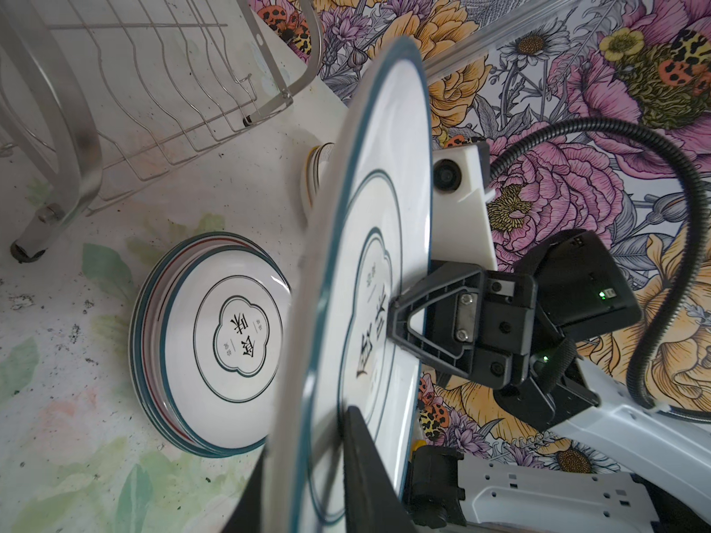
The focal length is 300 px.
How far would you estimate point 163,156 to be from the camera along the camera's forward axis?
0.286 meters

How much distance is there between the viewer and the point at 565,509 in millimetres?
389

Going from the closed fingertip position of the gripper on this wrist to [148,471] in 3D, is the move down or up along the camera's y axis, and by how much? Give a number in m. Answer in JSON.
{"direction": "down", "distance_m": 0.105}

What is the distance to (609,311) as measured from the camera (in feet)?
0.764

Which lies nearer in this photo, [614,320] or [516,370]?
[516,370]

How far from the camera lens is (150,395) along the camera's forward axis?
206mm

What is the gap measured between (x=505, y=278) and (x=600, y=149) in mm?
640

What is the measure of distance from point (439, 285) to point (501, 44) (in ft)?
2.593

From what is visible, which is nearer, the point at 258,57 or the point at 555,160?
the point at 258,57

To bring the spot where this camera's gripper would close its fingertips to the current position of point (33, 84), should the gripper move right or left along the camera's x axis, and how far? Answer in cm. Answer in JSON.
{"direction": "left", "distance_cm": 10.5}

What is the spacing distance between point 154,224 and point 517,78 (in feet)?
2.630

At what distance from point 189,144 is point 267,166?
0.443 ft

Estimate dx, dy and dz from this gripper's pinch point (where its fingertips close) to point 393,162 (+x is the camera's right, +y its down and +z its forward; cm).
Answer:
(2.8, -8.7, 2.8)

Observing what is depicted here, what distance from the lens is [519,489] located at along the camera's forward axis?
1.344 feet

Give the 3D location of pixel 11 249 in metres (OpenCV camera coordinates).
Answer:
(-0.227, -0.010, 0.170)

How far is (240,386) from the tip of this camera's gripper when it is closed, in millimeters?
227

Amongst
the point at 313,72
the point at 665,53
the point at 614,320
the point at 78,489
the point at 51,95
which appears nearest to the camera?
the point at 51,95

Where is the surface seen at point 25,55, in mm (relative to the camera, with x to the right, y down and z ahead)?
(-116, -69, 89)

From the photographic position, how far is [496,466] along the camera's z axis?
43.7 centimetres

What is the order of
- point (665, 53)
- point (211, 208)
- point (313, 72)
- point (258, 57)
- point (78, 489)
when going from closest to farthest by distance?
point (78, 489) → point (211, 208) → point (313, 72) → point (258, 57) → point (665, 53)

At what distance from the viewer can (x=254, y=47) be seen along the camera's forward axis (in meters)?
0.473

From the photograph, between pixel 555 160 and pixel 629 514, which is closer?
pixel 629 514

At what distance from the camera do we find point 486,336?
0.203m

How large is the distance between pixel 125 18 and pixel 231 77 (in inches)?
5.64

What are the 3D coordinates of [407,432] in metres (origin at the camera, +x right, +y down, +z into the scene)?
(0.031, 0.097, 0.198)

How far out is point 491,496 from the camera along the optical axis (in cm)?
41.5

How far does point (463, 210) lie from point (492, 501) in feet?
1.272
